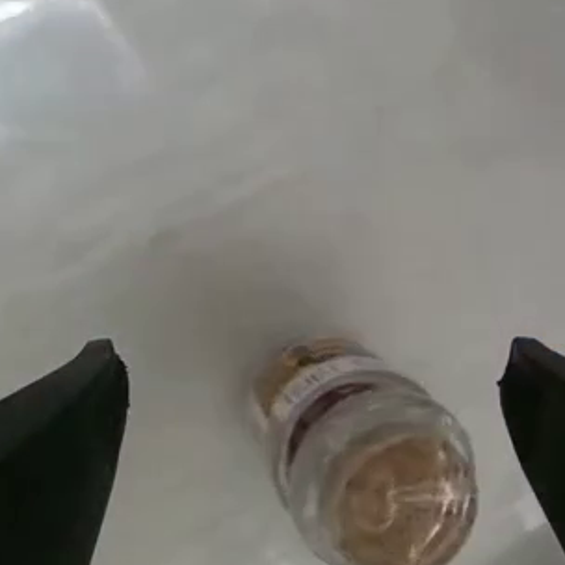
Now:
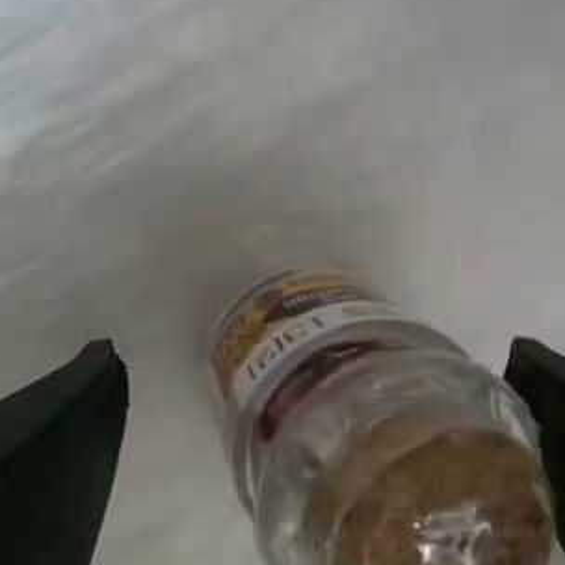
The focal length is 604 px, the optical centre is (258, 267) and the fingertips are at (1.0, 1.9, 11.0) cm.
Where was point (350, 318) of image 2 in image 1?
[355, 367]
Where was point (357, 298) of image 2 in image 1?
[361, 354]
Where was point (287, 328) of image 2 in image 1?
[313, 371]
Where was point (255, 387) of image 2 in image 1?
[290, 409]
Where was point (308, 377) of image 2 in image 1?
[324, 404]
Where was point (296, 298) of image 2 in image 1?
[320, 352]
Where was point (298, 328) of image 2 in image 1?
[321, 371]
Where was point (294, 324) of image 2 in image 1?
[318, 369]
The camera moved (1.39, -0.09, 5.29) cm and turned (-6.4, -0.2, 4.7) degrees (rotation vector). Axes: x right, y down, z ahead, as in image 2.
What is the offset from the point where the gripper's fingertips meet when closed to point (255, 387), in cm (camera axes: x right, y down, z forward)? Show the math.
Same point in image 1: (290, 409)
Lens distortion: small
With the camera's turn undone = (290, 409) rotated by (6.4, 0.2, -4.7) degrees = (300, 336)
Shift in y = 336 - 387 = -51 px
Pixels from centre = 336 - 267 = 69 px
Depth = (focal length · move down - pixels from centre · move ahead) / shift = (604 · (-0.09) - 69 · 5.29) / (-51) = (-54.36 - 365.01) / (-51) = -419.37 / (-51) = 8.2 cm
Right of the camera = (x - centre x) · depth / focal length = (255 - 258) · 8.2 / 604 = 0.0 cm
Down from the camera = (y - centre y) · depth / focal length = (387 - 267) · 8.2 / 604 = 1.6 cm
From the fingertips = (right, down, depth) - fingertips = (0.0, 1.6, 8.2) - (1.0, 1.9, 11.0) = (-1.0, -0.3, -2.8) cm
Between the fingers? maybe
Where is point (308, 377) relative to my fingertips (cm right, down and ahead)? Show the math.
Same point in image 1: (324, 404)
Lens distortion: small
With the camera's turn undone = (324, 404) rotated by (6.4, 0.2, -4.7) degrees = (333, 329)
Shift in y = 329 - 377 = -48 px
Pixels from centre = 329 - 267 = 62 px
Depth = (focal length · move down - pixels from centre · move ahead) / shift = (604 · (-0.09) - 62 · 5.29) / (-48) = (-54.36 - 327.98) / (-48) = -382.34 / (-48) = 8.0 cm
Right of the camera = (x - centre x) · depth / focal length = (308 - 258) · 8.0 / 604 = 0.7 cm
Down from the camera = (y - centre y) · depth / focal length = (377 - 267) · 8.0 / 604 = 1.5 cm
From the fingertips = (right, down, depth) - fingertips = (0.7, 1.5, 8.0) - (1.0, 1.9, 11.0) = (-0.3, -0.4, -3.0) cm
Between the fingers? maybe
